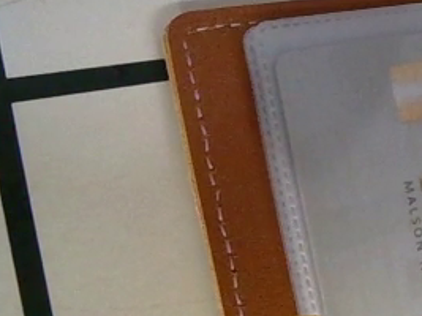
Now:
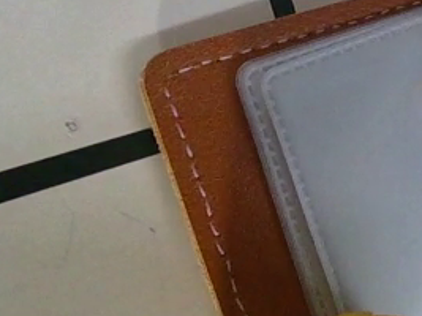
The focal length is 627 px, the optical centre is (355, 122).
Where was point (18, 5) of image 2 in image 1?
out of view
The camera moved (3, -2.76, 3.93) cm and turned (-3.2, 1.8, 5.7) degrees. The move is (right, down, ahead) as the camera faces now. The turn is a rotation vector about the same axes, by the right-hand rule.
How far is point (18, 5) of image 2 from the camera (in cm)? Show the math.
Same point in image 1: out of view, so can't triangulate
Estimated depth ≈ 8.5 cm
